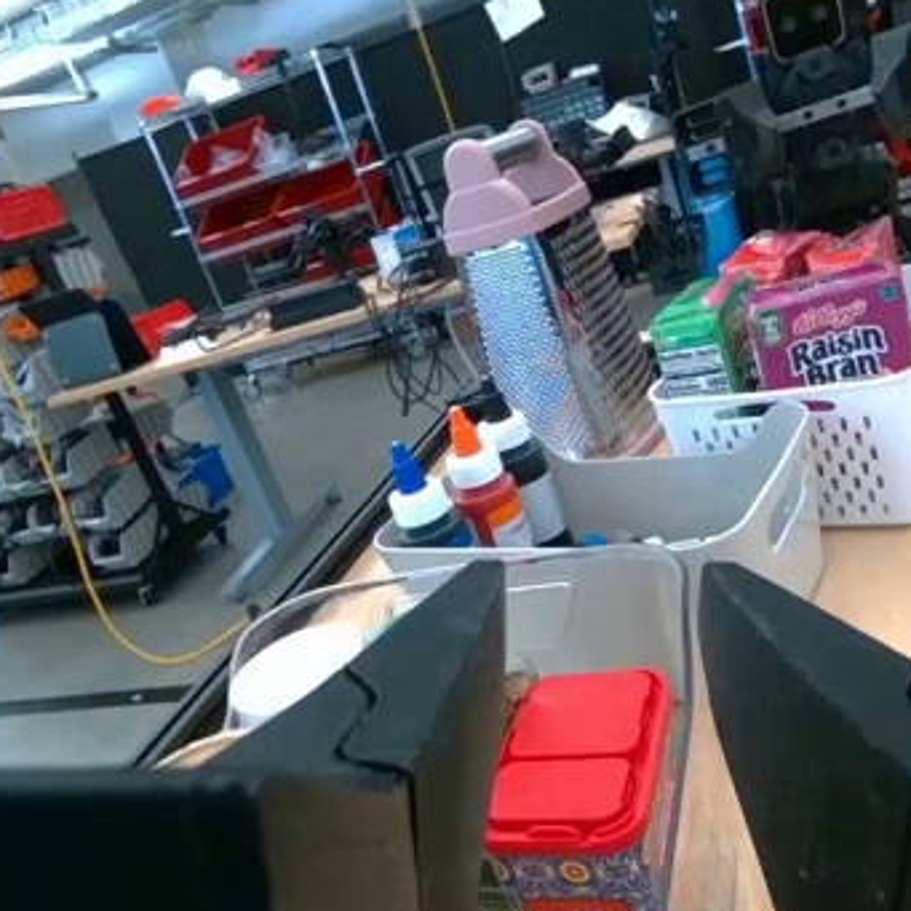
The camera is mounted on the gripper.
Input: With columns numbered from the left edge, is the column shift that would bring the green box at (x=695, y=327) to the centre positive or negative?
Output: negative
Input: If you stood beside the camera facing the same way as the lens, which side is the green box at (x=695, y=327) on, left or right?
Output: right
